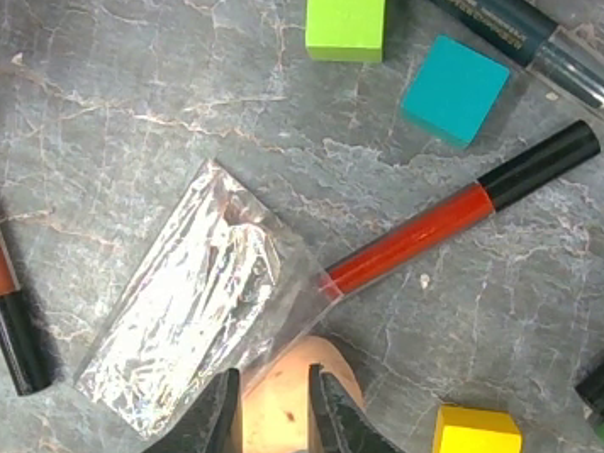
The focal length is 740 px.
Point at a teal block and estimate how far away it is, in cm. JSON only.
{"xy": [457, 85], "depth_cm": 22.5}
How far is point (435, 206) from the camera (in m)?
0.25
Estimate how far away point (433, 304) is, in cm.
25.9
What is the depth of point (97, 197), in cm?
27.1
